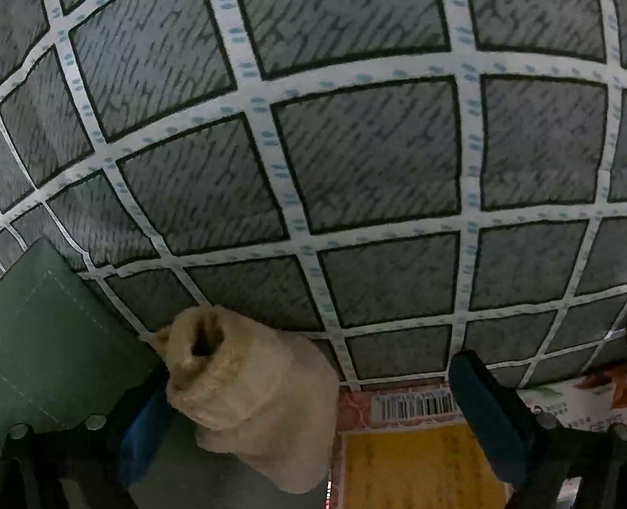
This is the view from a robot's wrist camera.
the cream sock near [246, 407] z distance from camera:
3.3in.
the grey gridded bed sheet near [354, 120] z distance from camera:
2.4in.
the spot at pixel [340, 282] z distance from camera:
3.7in.
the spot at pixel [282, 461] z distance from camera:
3.7in.
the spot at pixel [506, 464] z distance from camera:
2.3in.
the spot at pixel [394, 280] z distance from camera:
3.6in.
